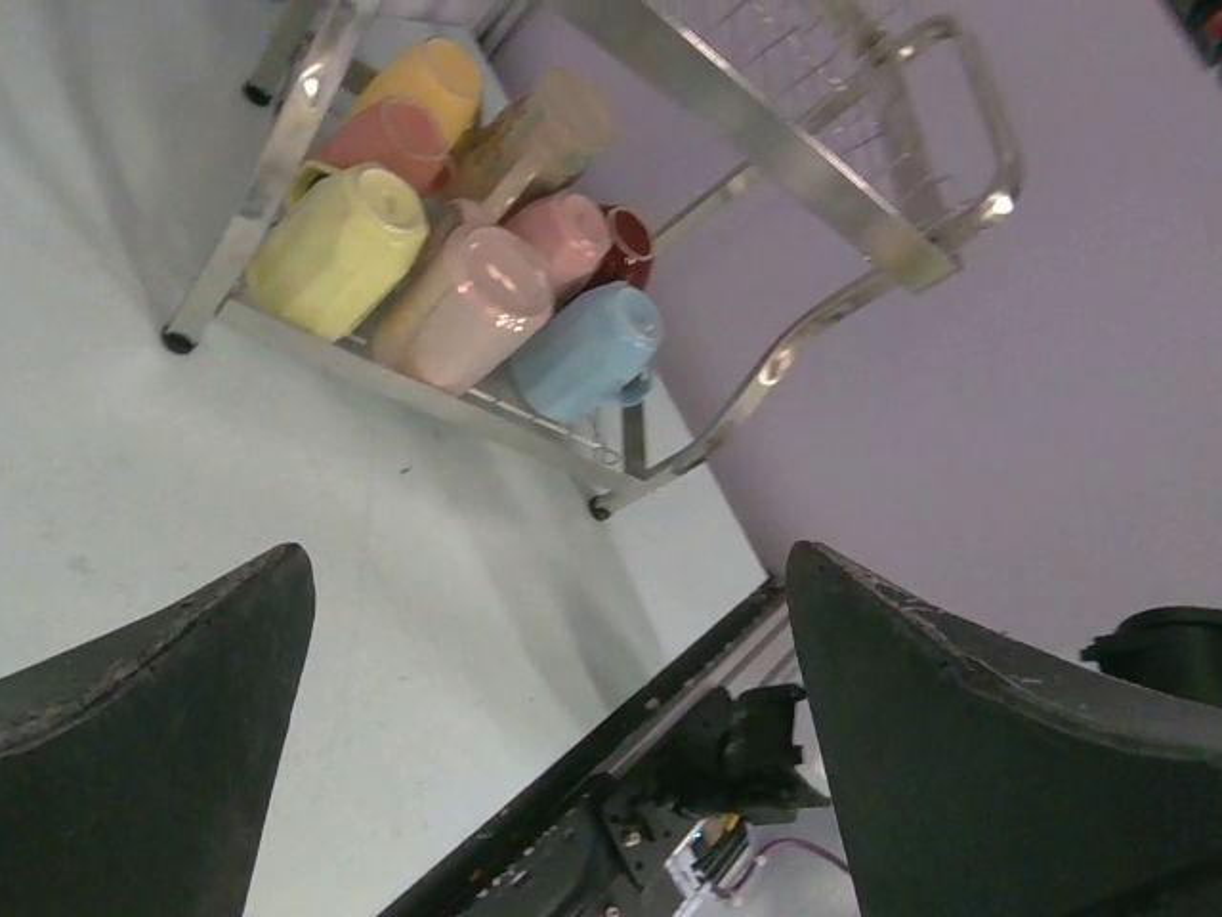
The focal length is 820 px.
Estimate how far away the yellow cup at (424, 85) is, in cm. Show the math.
Physical span ≈ 7.7 cm
Edges: (381, 72), (479, 102)
Span in pixels = √((479 − 381)² + (102 − 72)²) = 102 px
Distance from the camera = focal length × physical span ÷ span in pixels = 820 × 7.7 ÷ 102 = 61.9 cm
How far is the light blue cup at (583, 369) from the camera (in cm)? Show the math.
Physical span ≈ 12.8 cm
Edges: (536, 411), (656, 307)
Span in pixels = √((656 − 536)² + (411 − 307)²) = 159 px
Distance from the camera = focal length × physical span ÷ span in pixels = 820 × 12.8 ÷ 159 = 66.0 cm
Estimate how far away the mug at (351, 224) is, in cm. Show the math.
Physical span ≈ 11.7 cm
Edges: (296, 325), (382, 168)
Span in pixels = √((382 − 296)² + (325 − 168)²) = 179 px
Distance from the camera = focal length × physical span ÷ span in pixels = 820 × 11.7 ÷ 179 = 53.6 cm
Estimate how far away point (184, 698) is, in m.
0.10
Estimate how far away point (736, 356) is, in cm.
89.4
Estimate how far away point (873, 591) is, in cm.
11.2
